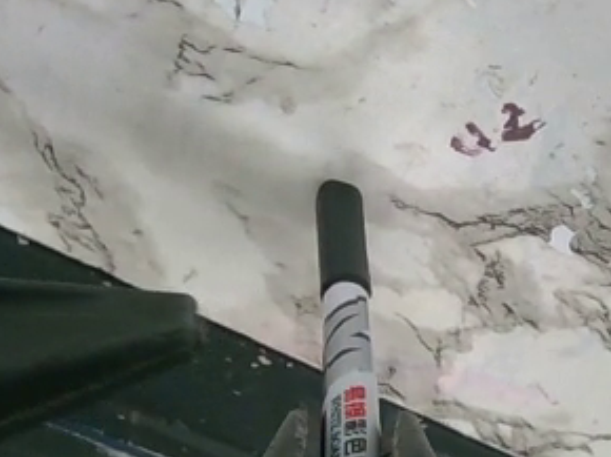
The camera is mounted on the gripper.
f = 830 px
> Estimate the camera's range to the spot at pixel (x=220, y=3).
Approximately 19.2 cm.
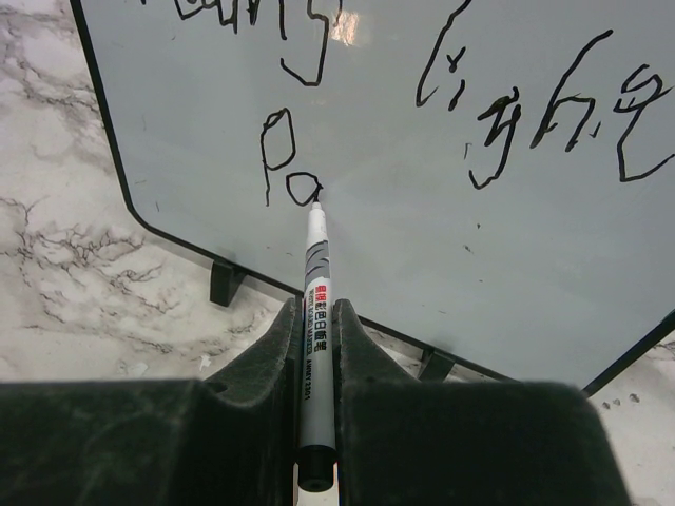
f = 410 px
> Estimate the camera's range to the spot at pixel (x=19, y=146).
Approximately 33.2 cm.
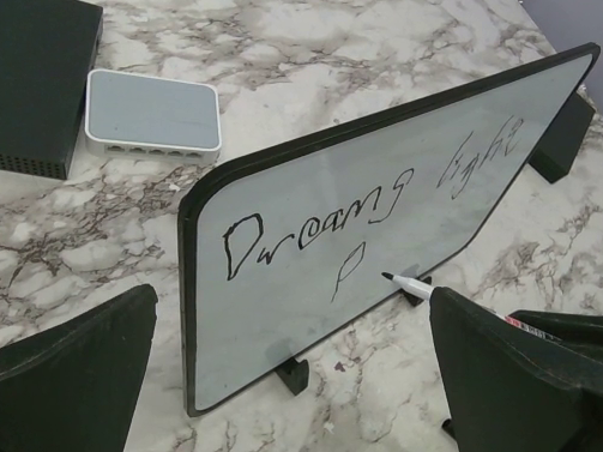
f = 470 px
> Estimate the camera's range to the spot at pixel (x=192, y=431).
Approximately 31.3 cm.
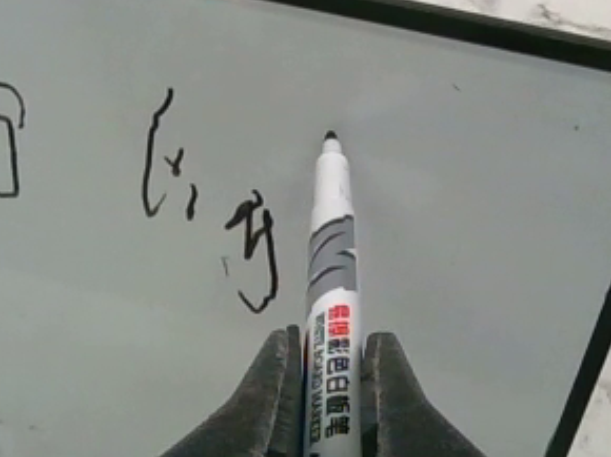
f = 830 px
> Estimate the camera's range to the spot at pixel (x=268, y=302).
Approximately 23.9 cm.
